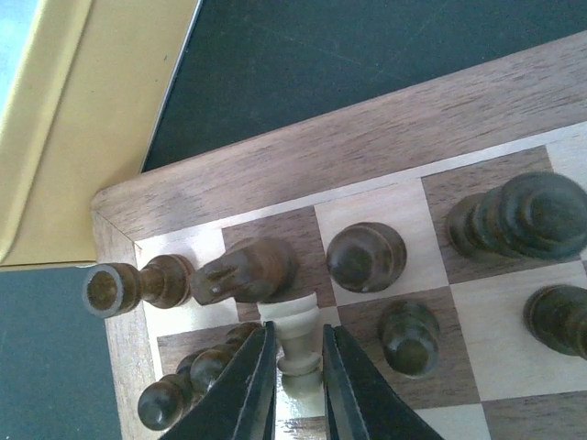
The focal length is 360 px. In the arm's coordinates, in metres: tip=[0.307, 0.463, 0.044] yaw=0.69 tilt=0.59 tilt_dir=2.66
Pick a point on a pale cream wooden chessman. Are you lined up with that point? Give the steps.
Pale cream wooden chessman: at (294, 316)
Where the gripper would land: (300, 345)
Offset right in the picture: about 0.001 m
Offset up in the picture: about 0.009 m
Picture right, in the arm's axes = (cos(yaw), sin(yaw)) = (cos(0.69), sin(0.69)) = (0.771, 0.637)
Picture up, in the arm's axes = (-sin(yaw), cos(yaw)) = (-0.637, 0.771)
Move = offset right * picture right + offset up * picture up = 0.001 * (0.771, 0.637) + 0.009 * (-0.637, 0.771) = (-0.005, 0.008) m
New position = tip + move = (0.307, 0.463) + (-0.005, 0.008) = (0.302, 0.471) m
Distance to move = sqrt((-0.005)^2 + 0.008^2) = 0.009 m
Lined up (within 0.02 m)? 0.009 < 0.02, so yes
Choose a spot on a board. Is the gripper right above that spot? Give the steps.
Board: at (496, 385)
Where the gripper would land: (300, 345)
Offset right in the picture: about 0.048 m
Offset up in the picture: about -0.009 m
Picture right, in the arm's axes = (cos(yaw), sin(yaw)) = (cos(0.69), sin(0.69)) = (0.771, 0.637)
Picture up, in the arm's axes = (-sin(yaw), cos(yaw)) = (-0.637, 0.771)
Move = offset right * picture right + offset up * picture up = 0.048 * (0.771, 0.637) + (-0.009) * (-0.637, 0.771) = (0.043, 0.024) m
New position = tip + move = (0.307, 0.463) + (0.043, 0.024) = (0.350, 0.487) m
Distance to move = sqrt(0.043^2 + 0.024^2) = 0.049 m
Lined up (within 0.02 m)? 0.049 >= 0.02, so no
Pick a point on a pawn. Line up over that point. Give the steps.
Pawn: at (368, 254)
Where the gripper would land: (300, 345)
Offset right in the picture: about 0.020 m
Offset up in the picture: about 0.025 m
Picture right, in the arm's axes = (cos(yaw), sin(yaw)) = (cos(0.69), sin(0.69)) = (0.771, 0.637)
Picture up, in the arm's axes = (-sin(yaw), cos(yaw)) = (-0.637, 0.771)
Move = offset right * picture right + offset up * picture up = 0.020 * (0.771, 0.637) + 0.025 * (-0.637, 0.771) = (-0.001, 0.032) m
New position = tip + move = (0.307, 0.463) + (-0.001, 0.032) = (0.306, 0.495) m
Distance to move = sqrt((-0.001)^2 + 0.032^2) = 0.032 m
Already lined up (within 0.02 m)? 0.032 >= 0.02, so no
